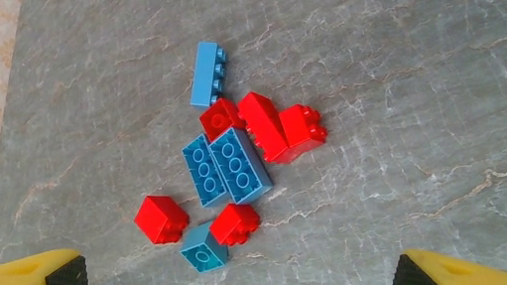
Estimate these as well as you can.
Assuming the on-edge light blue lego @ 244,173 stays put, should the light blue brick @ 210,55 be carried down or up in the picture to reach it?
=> down
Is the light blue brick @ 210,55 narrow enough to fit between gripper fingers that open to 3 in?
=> Yes.
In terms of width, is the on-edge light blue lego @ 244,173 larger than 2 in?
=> No.
